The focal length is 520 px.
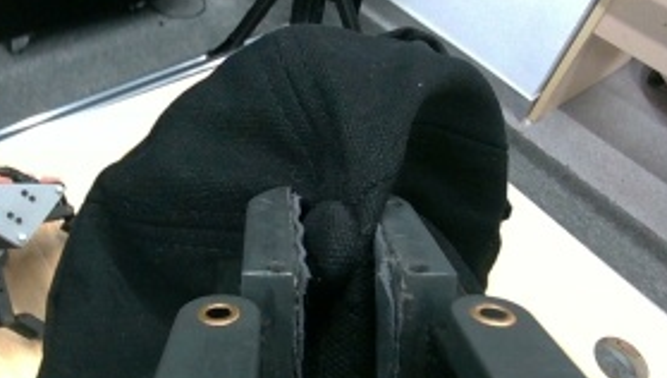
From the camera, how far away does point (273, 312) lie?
0.08m

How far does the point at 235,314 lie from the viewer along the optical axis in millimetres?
69

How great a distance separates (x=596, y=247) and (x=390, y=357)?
1.51 metres

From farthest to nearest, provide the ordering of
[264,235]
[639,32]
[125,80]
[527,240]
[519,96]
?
[519,96]
[125,80]
[639,32]
[527,240]
[264,235]

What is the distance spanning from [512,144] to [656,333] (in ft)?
3.76

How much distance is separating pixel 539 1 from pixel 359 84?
1.56m

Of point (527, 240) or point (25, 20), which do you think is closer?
point (527, 240)

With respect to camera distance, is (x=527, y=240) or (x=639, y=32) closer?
(x=527, y=240)

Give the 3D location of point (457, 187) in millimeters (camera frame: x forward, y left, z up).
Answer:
(166, -38, 0)

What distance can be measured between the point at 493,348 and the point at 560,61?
163.9 centimetres

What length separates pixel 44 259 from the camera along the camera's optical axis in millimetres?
466

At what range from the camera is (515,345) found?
6.5cm

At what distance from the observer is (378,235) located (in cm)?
9.3

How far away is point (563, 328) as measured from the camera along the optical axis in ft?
1.71

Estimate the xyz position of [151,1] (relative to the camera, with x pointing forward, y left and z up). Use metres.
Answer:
(1.799, 0.647, 0.669)

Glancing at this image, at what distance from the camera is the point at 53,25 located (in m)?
1.47

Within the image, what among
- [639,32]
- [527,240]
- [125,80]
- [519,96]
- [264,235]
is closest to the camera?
[264,235]

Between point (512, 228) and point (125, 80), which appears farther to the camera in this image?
point (125, 80)

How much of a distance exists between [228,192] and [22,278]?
16.95 inches

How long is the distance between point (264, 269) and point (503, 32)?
1693 mm

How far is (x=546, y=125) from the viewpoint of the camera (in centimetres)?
169.6

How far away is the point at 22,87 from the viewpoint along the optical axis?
143.5cm

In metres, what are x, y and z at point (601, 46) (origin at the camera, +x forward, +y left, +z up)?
(1.618, -0.781, 0.418)
